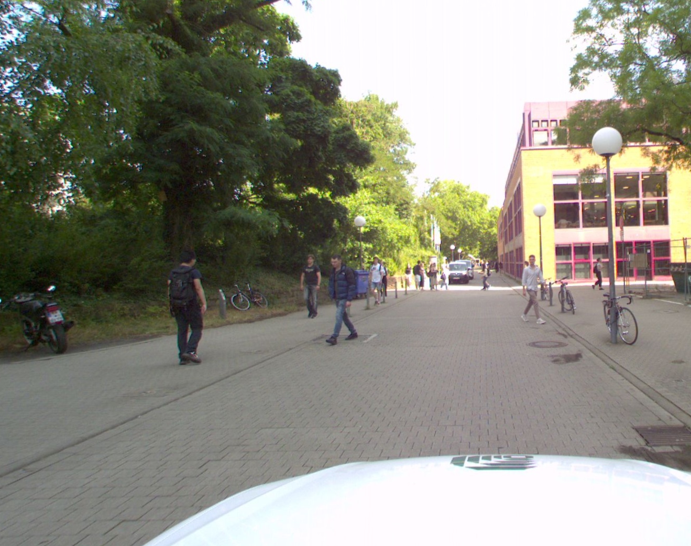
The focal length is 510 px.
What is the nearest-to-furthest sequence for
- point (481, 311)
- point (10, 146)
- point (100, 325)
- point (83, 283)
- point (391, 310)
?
point (10, 146) → point (100, 325) → point (83, 283) → point (481, 311) → point (391, 310)

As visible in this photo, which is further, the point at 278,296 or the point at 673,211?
the point at 673,211

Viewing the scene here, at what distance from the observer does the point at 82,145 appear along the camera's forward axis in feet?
35.2

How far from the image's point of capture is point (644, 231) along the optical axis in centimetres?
2998

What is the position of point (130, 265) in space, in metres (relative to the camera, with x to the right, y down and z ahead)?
(-5.86, -0.23, 17.12)

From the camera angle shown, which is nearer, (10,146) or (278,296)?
(10,146)

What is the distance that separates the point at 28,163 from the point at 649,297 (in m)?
17.3

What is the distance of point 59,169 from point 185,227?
6.37m

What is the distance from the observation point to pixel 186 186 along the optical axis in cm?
1744

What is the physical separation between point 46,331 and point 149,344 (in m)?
1.60

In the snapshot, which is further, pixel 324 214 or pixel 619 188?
pixel 619 188

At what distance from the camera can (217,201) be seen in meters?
18.6

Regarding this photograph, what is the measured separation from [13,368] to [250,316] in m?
7.60

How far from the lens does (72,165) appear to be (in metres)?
10.7

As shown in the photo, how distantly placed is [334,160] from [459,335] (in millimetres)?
11962

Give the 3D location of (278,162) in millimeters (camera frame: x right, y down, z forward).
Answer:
(-2179, -4102, 20436)

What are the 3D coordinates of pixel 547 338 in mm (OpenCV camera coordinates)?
(4231, 1387, 9977)

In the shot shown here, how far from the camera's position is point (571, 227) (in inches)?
1329

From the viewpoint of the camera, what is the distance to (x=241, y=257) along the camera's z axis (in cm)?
1825

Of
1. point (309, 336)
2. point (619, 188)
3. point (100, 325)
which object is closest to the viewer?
point (309, 336)

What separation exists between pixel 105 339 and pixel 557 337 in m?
9.55

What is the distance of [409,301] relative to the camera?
22726mm

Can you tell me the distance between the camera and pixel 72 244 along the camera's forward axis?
14051 millimetres
